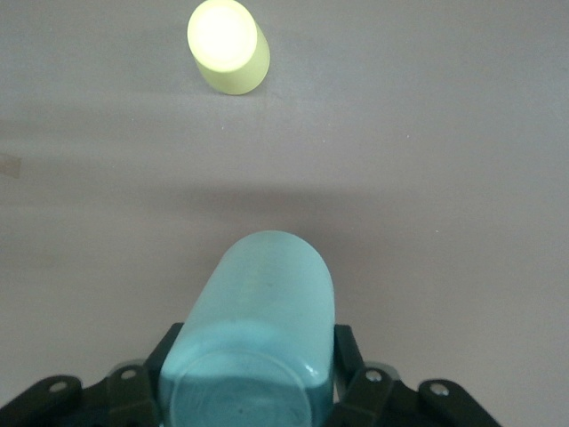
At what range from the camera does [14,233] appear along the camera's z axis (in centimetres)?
38.8

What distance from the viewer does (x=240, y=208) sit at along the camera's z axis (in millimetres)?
392

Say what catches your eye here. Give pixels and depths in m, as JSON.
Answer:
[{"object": "held green cup", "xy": [261, 312], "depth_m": 0.114}, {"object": "yellow cup", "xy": [228, 45], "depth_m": 0.278}]

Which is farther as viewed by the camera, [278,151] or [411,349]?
[411,349]

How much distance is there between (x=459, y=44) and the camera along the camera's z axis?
0.36 meters

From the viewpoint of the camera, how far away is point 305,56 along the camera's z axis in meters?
0.36

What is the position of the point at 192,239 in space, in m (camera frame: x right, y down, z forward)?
(-0.109, 0.029, 0.398)

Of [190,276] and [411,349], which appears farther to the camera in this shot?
[411,349]

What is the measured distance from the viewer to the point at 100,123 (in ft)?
1.20

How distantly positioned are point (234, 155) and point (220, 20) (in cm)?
14.0

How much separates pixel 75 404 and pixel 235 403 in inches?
1.91

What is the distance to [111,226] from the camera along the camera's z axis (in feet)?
1.28

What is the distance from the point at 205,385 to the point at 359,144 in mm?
324

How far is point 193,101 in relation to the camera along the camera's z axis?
36.5 cm

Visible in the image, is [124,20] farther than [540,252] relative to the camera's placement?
No

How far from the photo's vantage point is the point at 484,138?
386 mm

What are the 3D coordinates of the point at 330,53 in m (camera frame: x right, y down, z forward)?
(0.046, -0.169, 0.359)

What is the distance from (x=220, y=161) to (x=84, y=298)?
0.23 metres
